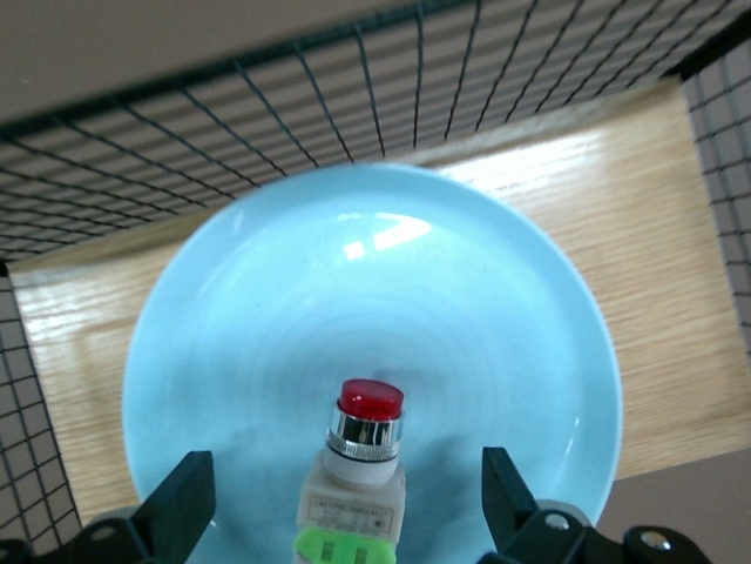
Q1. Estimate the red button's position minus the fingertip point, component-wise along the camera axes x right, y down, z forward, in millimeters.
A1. (7, -21, 1)

